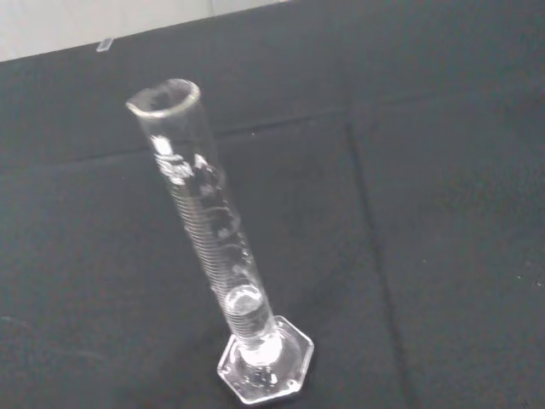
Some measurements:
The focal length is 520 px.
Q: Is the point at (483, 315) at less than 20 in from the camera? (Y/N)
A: Y
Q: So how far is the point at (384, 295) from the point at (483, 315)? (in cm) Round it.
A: I get 6 cm.
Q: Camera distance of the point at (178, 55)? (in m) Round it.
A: About 0.74 m from the camera.
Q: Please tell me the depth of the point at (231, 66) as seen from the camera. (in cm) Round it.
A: 68 cm or so.
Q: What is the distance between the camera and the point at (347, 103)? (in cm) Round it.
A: Close to 56 cm.
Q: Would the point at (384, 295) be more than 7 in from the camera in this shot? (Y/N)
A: Y
